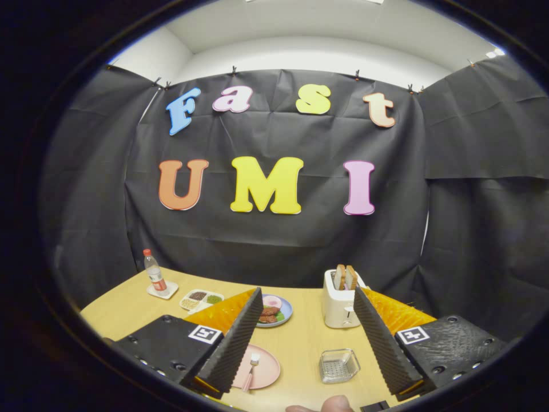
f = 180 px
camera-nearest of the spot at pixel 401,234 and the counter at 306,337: counter at 306,337
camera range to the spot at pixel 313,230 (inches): 32.9
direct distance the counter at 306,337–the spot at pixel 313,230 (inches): 21.5
